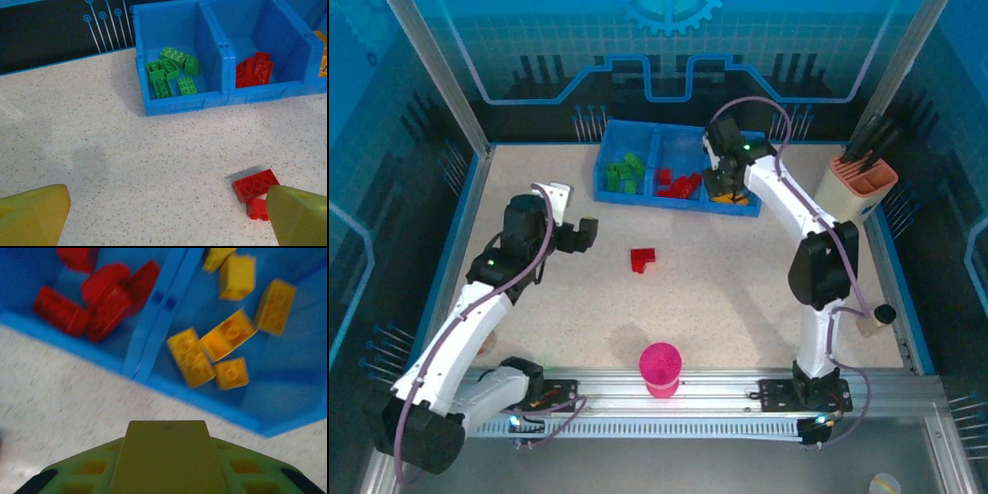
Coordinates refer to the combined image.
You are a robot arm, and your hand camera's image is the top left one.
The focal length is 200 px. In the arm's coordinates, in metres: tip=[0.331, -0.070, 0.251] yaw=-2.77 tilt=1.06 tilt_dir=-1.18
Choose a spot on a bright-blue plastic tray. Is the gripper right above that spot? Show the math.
Bright-blue plastic tray: pixel (178, 104)
Where the gripper would land: (171, 235)
Gap right in the picture: about 0.016 m
Gap up in the picture: about 0.205 m
Picture right, in the arm's axes = (cos(yaw), sin(yaw)) = (cos(-2.77), sin(-2.77)) = (-0.932, -0.363)
Picture up, in the arm's axes = (-sin(yaw), cos(yaw)) = (0.363, -0.932)
Move = gap right * picture right + gap up * picture up = 0.016 * (-0.932, -0.363) + 0.205 * (0.363, -0.932) = (0.060, -0.197) m
New position = tip + move = (0.331, -0.070) + (0.060, -0.197) = (0.391, -0.267) m
Distance to move = sqrt(0.060^2 + (-0.197)^2) = 0.206 m
Lined up (within 0.02 m)? 0.206 >= 0.02, so no
